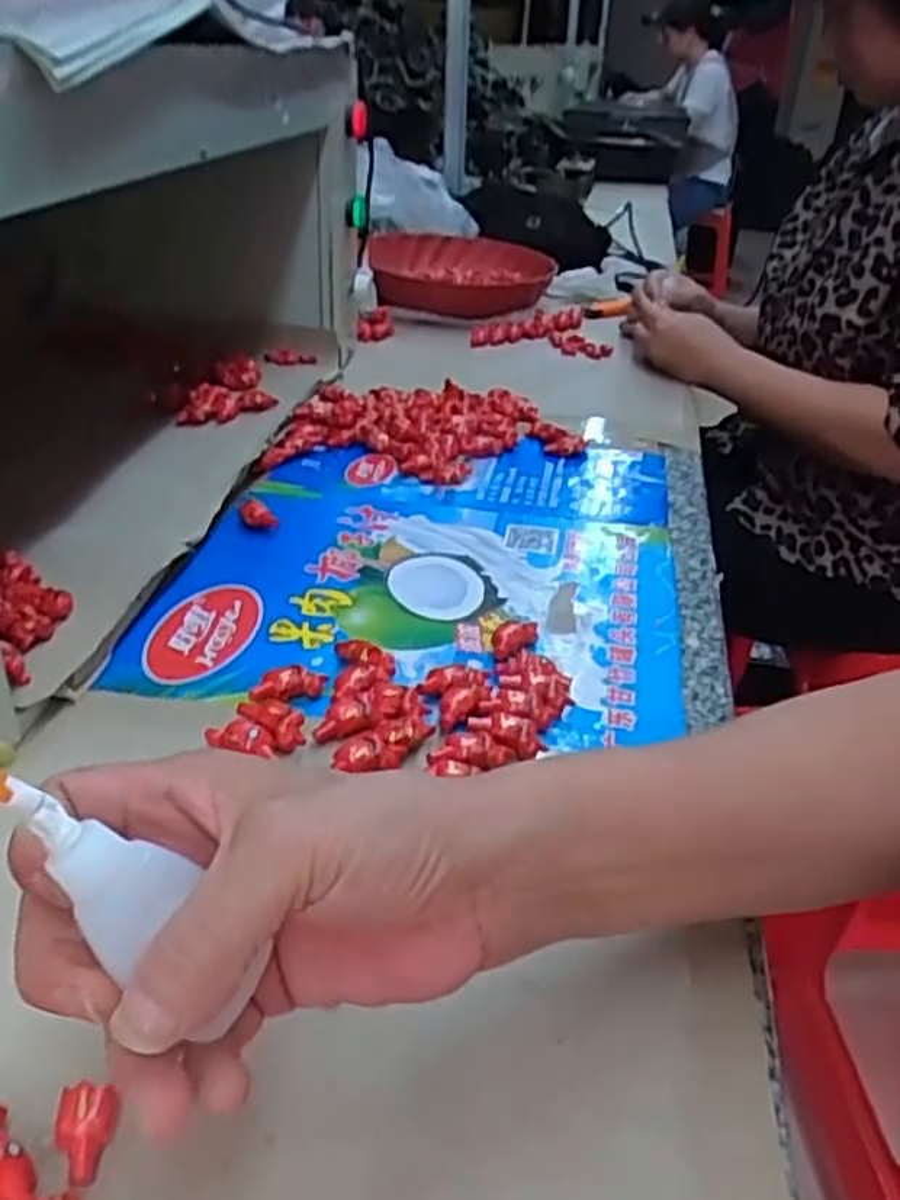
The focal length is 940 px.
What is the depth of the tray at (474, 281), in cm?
119.1
